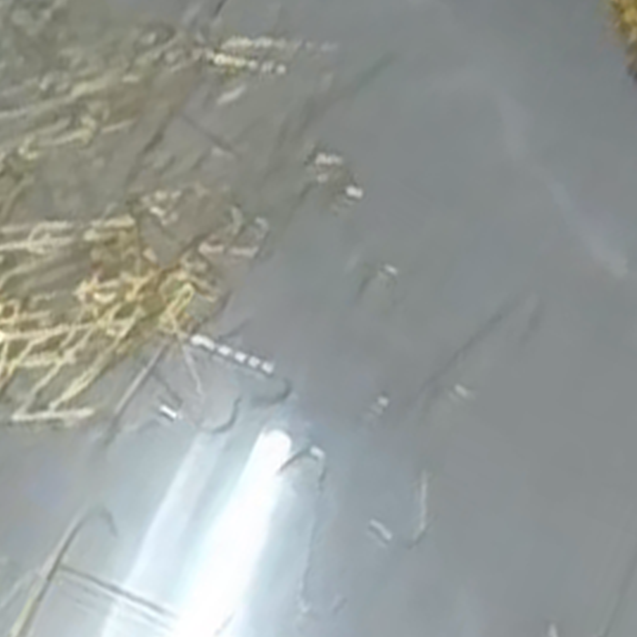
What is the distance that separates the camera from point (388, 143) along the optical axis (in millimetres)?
625

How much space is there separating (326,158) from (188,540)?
18.5cm

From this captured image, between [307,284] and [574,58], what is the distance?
0.148 metres

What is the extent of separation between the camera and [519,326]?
55.3 centimetres

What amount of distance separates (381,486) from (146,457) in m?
0.080

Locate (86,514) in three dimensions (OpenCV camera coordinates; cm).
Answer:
(-7.0, 5.9, 51.5)

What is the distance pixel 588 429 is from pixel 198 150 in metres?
0.215

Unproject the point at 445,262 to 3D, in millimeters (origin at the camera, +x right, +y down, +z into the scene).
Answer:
(43, -19, 575)

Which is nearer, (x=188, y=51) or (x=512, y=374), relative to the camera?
(x=512, y=374)

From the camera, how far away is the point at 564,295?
1.847 feet

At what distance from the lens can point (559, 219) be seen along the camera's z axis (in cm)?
58.6

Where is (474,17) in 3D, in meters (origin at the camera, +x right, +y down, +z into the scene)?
(0.063, -0.121, 0.694)

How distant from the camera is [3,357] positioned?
0.580 metres

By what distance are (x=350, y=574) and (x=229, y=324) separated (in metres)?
0.122

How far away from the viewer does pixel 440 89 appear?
652 mm

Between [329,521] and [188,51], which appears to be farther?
[188,51]

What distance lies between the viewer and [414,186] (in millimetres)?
606

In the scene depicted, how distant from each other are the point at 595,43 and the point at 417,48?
0.233 ft

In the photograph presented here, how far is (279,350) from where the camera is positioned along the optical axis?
0.562 meters

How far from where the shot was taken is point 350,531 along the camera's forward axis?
489mm
